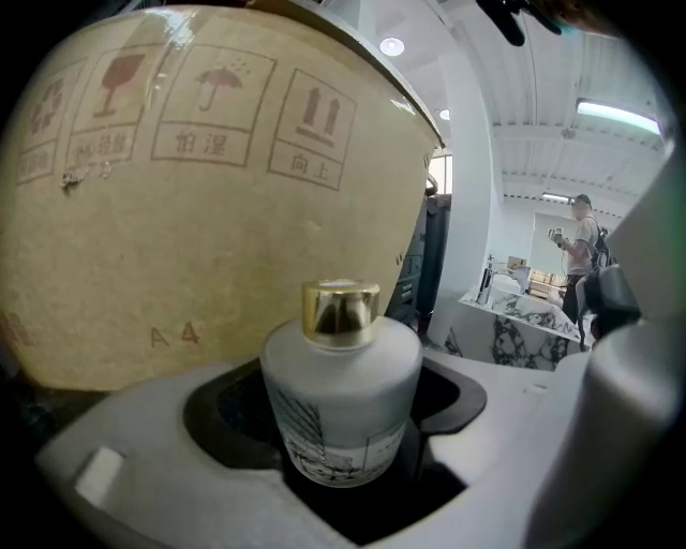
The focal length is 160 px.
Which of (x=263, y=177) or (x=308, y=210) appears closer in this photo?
(x=263, y=177)

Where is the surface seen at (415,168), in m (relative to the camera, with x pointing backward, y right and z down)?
(-0.154, 0.083, -0.116)

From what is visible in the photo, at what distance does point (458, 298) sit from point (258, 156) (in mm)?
1206

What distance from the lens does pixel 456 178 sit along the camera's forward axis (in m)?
0.84

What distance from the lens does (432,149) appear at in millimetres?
160

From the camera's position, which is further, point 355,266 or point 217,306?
point 355,266

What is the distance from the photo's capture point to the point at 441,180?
4442 millimetres

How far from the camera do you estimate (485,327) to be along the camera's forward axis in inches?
20.94

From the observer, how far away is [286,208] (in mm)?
94

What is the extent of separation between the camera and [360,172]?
11.5 cm

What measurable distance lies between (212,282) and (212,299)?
12 millimetres

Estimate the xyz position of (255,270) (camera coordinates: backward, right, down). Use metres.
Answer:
(-0.097, -0.054, -0.001)

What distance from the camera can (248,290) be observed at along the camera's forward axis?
98mm

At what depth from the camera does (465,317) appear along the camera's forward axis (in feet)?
1.99

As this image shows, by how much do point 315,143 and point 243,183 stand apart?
0.05 meters

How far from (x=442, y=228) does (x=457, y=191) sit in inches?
13.29

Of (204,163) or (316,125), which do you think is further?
(316,125)
